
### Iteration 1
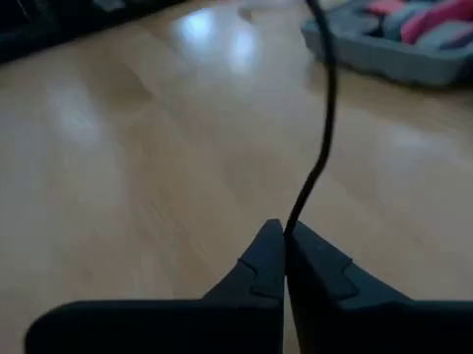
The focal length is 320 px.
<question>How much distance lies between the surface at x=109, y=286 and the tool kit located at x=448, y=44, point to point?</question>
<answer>around 221 millimetres</answer>
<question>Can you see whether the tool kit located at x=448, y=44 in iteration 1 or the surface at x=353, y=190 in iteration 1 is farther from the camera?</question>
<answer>the tool kit located at x=448, y=44 in iteration 1</answer>

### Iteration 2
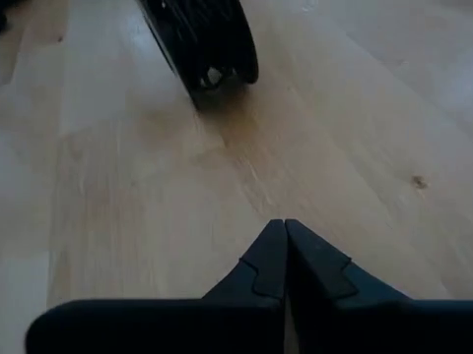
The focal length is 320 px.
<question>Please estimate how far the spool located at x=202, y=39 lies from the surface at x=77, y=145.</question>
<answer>around 92 millimetres</answer>
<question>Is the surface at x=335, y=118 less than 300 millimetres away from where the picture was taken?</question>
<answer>yes</answer>
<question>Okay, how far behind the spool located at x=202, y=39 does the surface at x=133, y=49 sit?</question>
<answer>around 85 millimetres</answer>
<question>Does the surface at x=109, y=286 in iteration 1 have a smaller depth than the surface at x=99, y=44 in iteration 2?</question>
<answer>yes</answer>

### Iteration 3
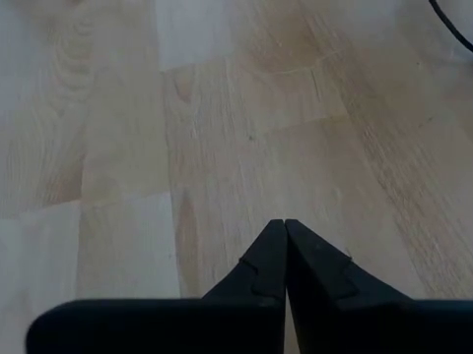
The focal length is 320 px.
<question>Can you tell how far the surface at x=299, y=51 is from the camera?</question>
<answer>around 169 millimetres</answer>
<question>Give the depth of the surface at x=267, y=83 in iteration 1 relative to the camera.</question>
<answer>around 235 millimetres</answer>
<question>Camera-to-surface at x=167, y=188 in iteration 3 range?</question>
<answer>around 146 millimetres</answer>

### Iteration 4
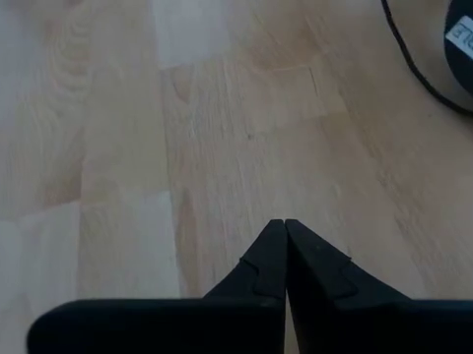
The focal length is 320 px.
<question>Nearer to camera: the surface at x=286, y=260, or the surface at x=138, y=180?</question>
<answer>the surface at x=286, y=260</answer>
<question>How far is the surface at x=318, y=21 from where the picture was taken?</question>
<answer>around 175 millimetres</answer>
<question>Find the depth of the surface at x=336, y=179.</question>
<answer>around 131 millimetres</answer>
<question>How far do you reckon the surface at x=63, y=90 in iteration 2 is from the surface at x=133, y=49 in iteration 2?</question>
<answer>around 55 millimetres</answer>
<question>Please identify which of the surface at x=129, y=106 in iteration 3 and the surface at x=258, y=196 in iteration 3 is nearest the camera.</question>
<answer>the surface at x=258, y=196 in iteration 3</answer>

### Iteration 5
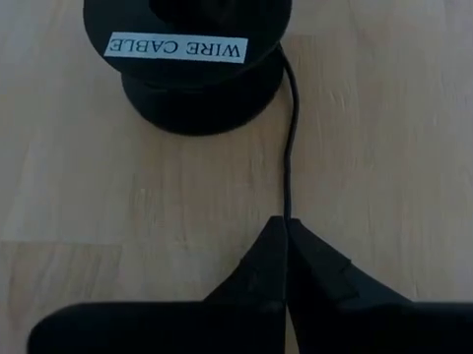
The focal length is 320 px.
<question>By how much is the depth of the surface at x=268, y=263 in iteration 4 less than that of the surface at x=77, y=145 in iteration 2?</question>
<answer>109 millimetres</answer>

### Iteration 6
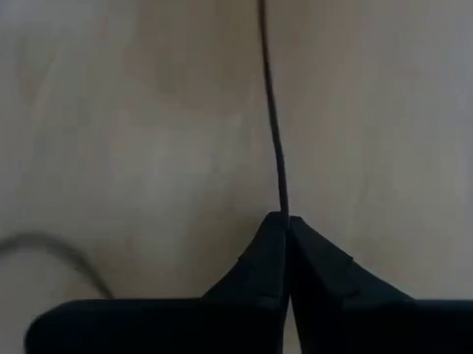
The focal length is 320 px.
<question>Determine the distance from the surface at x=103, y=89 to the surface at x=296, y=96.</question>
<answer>around 63 millimetres</answer>
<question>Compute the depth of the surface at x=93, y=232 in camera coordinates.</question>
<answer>around 101 millimetres</answer>
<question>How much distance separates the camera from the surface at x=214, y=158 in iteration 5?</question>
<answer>around 109 millimetres</answer>
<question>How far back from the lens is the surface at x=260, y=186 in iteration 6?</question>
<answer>around 104 millimetres</answer>
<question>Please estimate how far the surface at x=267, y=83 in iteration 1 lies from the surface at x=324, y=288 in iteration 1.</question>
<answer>around 196 millimetres</answer>
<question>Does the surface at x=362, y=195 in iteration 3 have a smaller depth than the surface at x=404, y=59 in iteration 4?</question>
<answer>yes</answer>
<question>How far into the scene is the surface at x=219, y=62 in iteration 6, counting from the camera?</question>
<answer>around 107 millimetres</answer>
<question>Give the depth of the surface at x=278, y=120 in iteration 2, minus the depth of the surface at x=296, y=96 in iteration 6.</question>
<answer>43 millimetres</answer>
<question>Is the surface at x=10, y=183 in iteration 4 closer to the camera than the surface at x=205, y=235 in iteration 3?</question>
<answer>no</answer>
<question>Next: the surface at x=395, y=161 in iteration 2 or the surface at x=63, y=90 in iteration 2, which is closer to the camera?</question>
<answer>the surface at x=395, y=161 in iteration 2</answer>
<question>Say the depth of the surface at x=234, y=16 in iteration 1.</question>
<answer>around 375 millimetres</answer>
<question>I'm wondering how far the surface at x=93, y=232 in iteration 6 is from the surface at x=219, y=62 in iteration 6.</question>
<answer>around 68 millimetres</answer>
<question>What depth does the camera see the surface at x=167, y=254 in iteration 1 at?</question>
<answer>around 140 millimetres</answer>
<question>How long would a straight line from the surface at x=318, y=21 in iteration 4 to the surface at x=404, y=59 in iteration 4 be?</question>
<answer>around 52 millimetres</answer>
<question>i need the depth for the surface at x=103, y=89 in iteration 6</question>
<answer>around 105 millimetres</answer>
